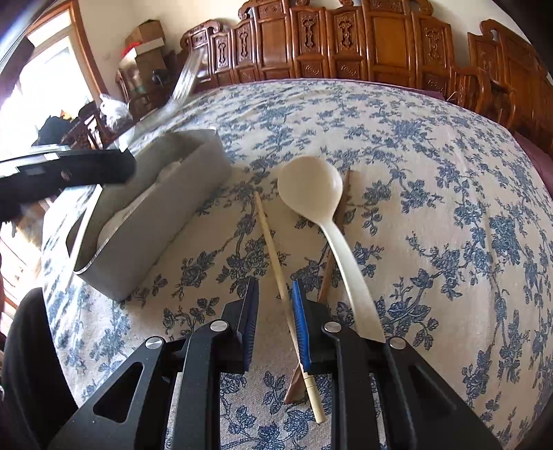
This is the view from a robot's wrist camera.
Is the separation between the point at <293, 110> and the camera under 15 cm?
no
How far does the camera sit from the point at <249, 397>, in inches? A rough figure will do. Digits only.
4
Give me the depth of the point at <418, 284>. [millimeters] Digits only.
120
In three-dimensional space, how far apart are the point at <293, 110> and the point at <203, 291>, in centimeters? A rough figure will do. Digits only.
34
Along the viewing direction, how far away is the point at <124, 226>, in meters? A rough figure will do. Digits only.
0.14
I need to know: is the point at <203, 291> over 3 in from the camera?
yes
